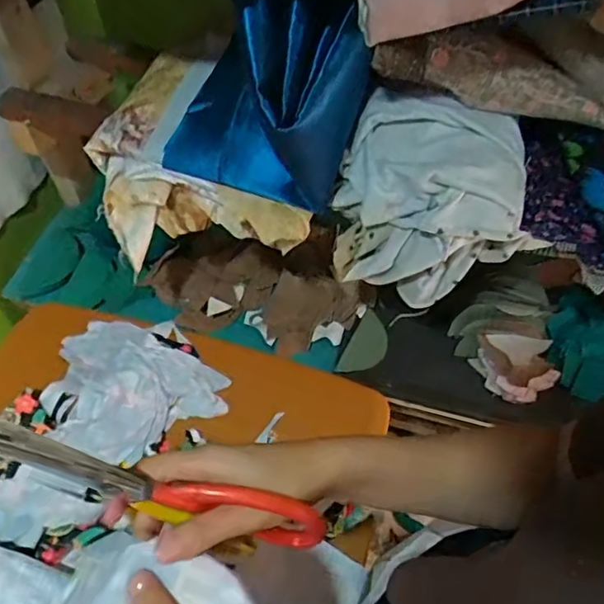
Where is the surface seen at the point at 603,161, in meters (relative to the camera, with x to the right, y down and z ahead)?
(0.297, -0.139, 0.553)

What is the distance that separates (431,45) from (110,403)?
1.581 feet

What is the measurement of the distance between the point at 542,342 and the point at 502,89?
14.39 inches

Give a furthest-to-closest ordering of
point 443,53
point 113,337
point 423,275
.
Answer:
1. point 113,337
2. point 423,275
3. point 443,53

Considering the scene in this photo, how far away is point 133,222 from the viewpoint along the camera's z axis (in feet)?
2.08

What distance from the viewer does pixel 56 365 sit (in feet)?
2.34

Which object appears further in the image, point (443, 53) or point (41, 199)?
point (41, 199)

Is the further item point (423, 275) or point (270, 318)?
point (270, 318)

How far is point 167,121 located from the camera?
1.975 feet

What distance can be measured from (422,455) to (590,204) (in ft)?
1.09

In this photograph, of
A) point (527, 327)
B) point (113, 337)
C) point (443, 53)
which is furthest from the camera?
point (527, 327)

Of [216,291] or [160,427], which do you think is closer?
[160,427]

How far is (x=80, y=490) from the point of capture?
573 mm

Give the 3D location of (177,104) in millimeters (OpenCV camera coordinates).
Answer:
(-132, -211, 611)

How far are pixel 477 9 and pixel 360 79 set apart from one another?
168 millimetres

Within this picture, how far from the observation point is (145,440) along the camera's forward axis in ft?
2.01

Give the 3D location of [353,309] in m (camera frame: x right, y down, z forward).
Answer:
(0.074, 0.010, 0.810)

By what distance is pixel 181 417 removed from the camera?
2.068 ft

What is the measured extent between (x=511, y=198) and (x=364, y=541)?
36.3 cm

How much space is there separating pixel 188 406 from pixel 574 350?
512 mm

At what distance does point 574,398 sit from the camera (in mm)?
729

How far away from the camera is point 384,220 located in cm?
57.6

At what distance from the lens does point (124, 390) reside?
0.62 metres
